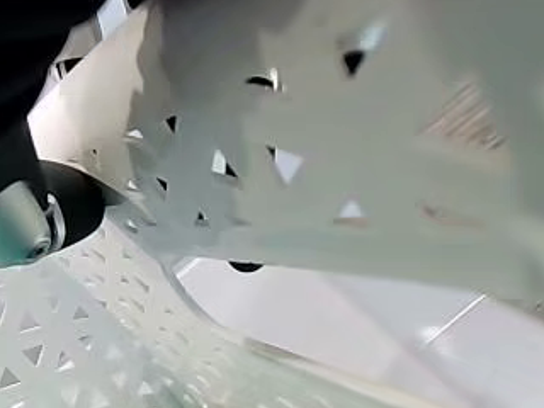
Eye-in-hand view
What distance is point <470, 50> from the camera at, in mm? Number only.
48
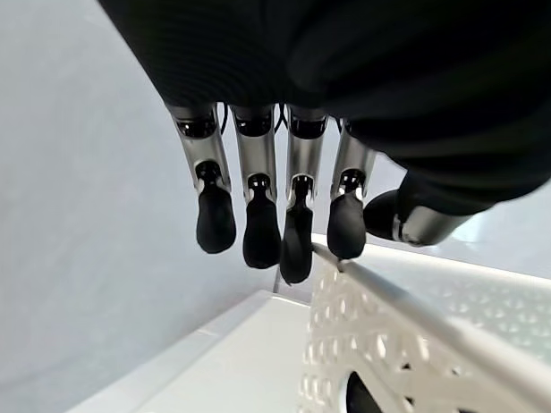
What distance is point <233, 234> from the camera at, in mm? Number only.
125
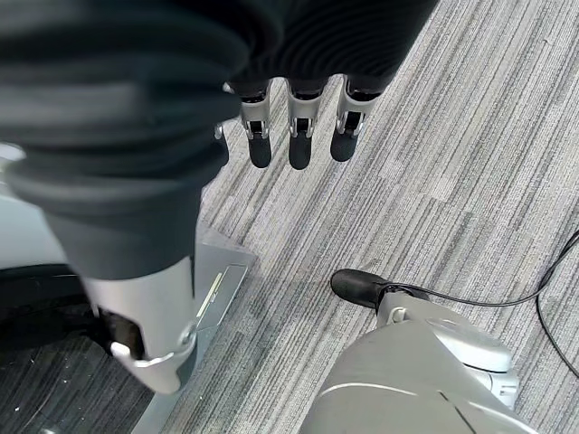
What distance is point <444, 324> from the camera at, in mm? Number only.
278
